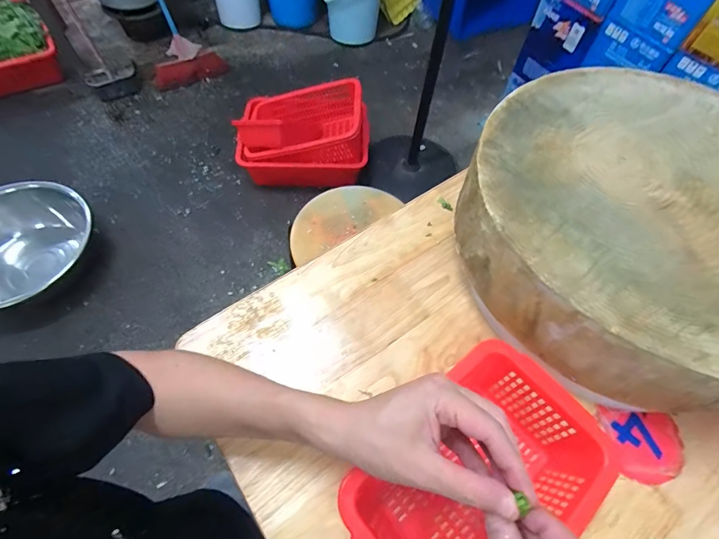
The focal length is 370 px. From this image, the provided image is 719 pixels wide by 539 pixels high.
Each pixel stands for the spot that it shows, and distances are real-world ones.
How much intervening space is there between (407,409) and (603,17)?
4.629 ft

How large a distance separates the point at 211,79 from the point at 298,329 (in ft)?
6.128

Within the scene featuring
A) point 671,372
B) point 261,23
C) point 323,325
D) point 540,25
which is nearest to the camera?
point 671,372

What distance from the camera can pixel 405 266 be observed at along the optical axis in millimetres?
517

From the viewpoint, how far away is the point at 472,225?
424mm

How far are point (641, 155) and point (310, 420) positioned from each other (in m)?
0.459

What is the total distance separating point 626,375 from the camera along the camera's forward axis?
0.353 meters

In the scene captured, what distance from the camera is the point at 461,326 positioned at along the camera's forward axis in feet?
1.566

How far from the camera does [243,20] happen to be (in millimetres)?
2258

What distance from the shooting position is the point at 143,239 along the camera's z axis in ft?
4.598

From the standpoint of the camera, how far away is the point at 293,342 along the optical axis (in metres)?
0.460

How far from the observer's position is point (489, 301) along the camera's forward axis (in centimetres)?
42.7

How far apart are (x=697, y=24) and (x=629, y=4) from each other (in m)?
0.190

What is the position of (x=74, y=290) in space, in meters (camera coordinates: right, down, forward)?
(-1.014, 0.075, 1.332)

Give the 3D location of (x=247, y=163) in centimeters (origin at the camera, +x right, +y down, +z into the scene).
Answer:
(-42.4, -40.2, 142.1)

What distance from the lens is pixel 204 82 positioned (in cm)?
187.6

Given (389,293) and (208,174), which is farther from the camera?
(208,174)

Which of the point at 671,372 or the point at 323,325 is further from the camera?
the point at 323,325

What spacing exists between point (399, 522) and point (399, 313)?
22.4cm

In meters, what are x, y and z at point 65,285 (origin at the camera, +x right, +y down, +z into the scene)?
(-1.048, 0.056, 1.332)

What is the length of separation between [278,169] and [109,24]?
1.698 meters

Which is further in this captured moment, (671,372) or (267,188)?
(267,188)

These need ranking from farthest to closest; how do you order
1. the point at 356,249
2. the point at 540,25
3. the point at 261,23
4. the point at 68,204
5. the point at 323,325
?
the point at 261,23
the point at 68,204
the point at 540,25
the point at 356,249
the point at 323,325
